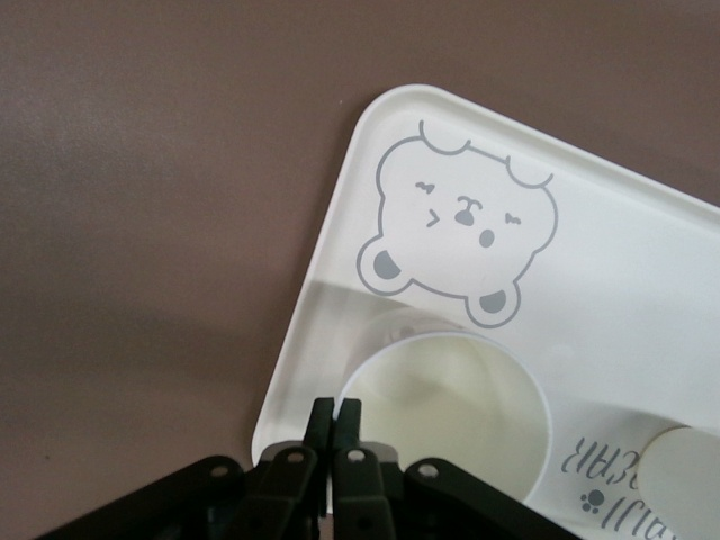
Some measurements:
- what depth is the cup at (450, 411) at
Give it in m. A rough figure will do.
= 0.22
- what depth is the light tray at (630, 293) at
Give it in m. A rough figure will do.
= 0.25
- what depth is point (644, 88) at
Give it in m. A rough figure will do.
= 0.24
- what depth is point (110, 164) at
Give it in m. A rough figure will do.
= 0.20
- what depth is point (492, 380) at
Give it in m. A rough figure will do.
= 0.20
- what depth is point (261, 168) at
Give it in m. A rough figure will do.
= 0.21
